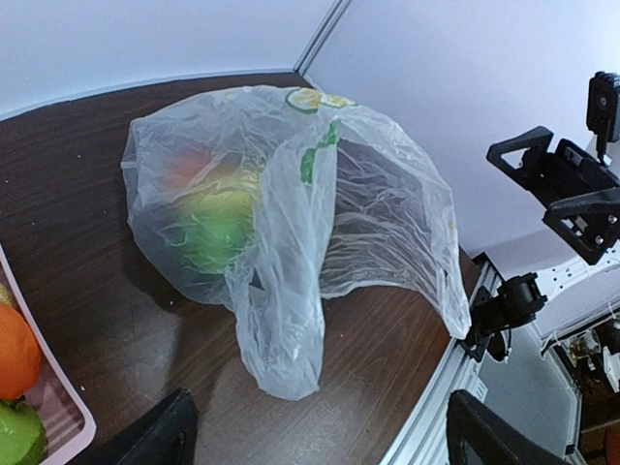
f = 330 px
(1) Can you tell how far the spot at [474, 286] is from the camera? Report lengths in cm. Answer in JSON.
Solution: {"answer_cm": 67.0}
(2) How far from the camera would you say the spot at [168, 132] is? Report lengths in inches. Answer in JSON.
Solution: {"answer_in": 11.1}
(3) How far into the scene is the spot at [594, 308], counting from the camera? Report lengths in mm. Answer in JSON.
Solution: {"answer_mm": 607}
